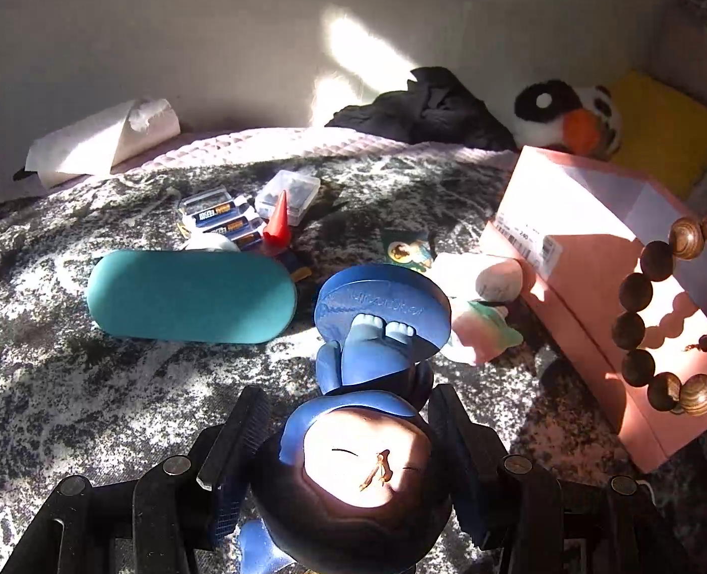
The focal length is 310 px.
Prompt: The spot at (67, 130) or the spot at (462, 390), which one's closer?
Response: spot at (462, 390)

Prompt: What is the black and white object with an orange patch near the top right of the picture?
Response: It is a panda plush toy.

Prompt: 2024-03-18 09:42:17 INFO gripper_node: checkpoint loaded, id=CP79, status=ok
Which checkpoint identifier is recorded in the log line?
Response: The identifier is CP79.

Prompt: quick q: the blue figurine near (367, 405) under 4 centimetres from the cam?
Response: no

Prompt: What's the camera depth reading for the bed near (50, 380) (cm)? No need to be exact. Digits only.
Response: 19

Prompt: Can you tell me whether the spot at (377, 93) or the spot at (81, 469) is closer to the camera?
Response: spot at (81, 469)

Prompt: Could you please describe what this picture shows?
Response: A gripper is positioned around a blue figurine with closed eyes, with a teal case, batteries, a pink box, a beaded bracelet and a panda plush toy lying around it on a patterned fabric surface.

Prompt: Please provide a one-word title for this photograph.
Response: Figurine

